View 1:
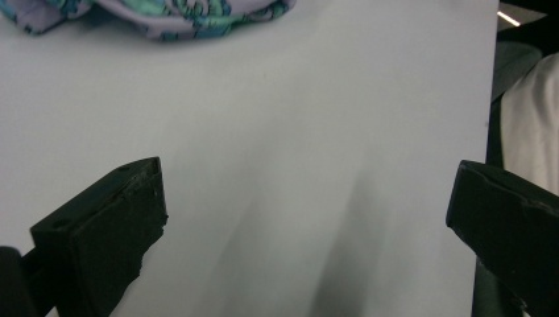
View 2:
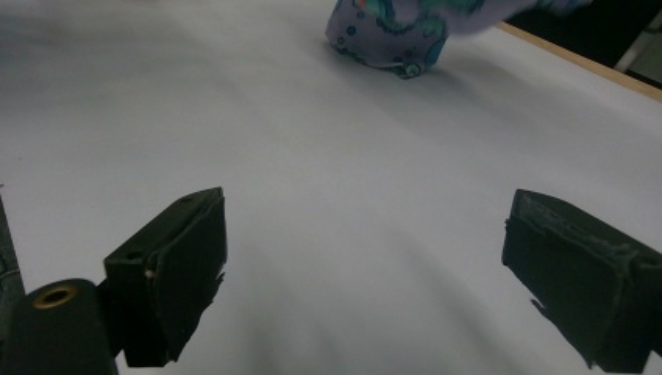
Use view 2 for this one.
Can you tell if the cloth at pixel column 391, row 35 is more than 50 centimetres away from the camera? no
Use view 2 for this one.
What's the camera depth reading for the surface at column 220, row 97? It's roughly 25.7 centimetres from the lens.
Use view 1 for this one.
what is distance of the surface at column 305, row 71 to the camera Maybe 18.1 centimetres.
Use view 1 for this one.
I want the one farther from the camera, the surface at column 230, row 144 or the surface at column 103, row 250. The surface at column 230, row 144, by depth.
